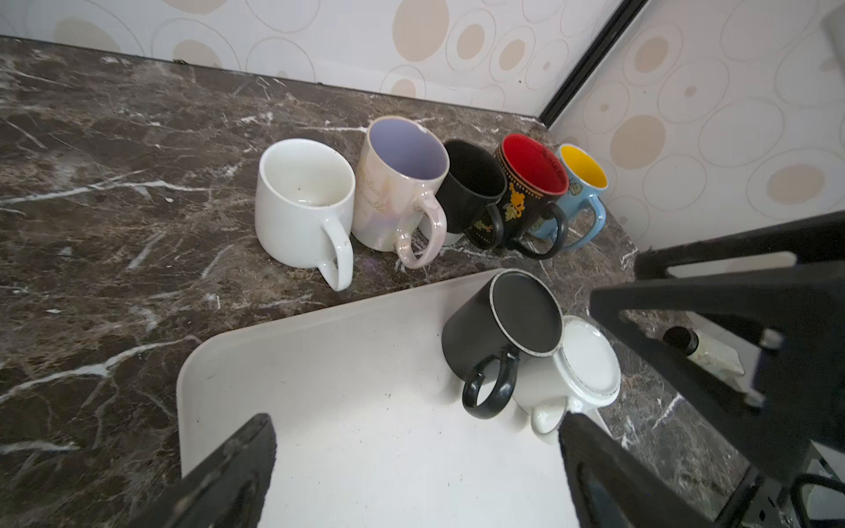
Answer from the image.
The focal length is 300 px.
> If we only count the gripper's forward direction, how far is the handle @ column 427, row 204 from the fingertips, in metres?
Roughly 0.21 metres ahead of the tips.
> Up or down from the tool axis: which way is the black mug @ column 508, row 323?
You'd move down.
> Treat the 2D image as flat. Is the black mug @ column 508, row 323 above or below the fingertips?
The black mug @ column 508, row 323 appears above the fingertips in the 2D image.
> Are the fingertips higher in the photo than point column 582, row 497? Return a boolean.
True.
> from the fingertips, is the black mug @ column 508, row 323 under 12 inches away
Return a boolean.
True
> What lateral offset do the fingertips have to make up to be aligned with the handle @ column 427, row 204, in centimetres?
1 centimetre to the right or so.
